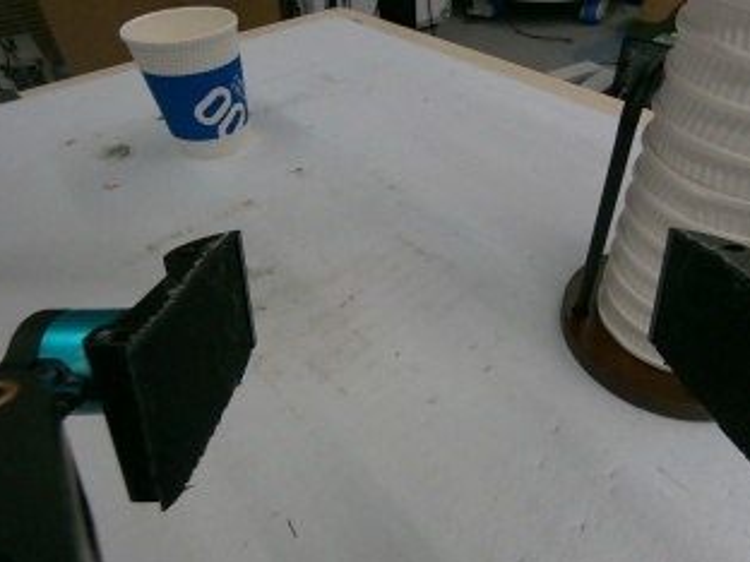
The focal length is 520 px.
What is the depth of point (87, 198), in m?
0.372
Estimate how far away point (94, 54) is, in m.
1.646
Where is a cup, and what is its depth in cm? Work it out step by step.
Pixel: (203, 82)
Edge pixels: (149, 88), (242, 77)
Size in the image = √((242 − 149)² + (88 − 77)²) = 94 px
Physical size ≈ 6.4 cm
Distance from the camera = focal length × physical size / size in the image = 520 × 6.4 / 94 = 35.4 cm
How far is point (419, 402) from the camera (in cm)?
23.9
